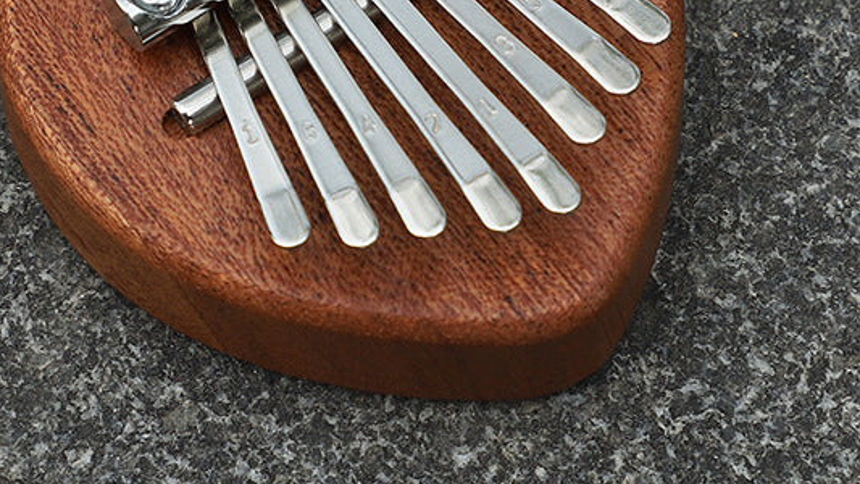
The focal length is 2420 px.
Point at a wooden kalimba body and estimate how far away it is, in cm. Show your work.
Position in the image: (363, 68)
Opposite edges: (15, 136), (678, 10)
Apparent size = sqrt((678 - 15)**2 + (136 - 10)**2) = 675 px
Real size ~ 8.2 cm
Depth = focal length * real size / apparent size = 2420 * 8.2 / 675 = 29.4 cm
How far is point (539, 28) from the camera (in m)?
0.294
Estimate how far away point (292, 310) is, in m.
0.289
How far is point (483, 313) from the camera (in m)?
0.286
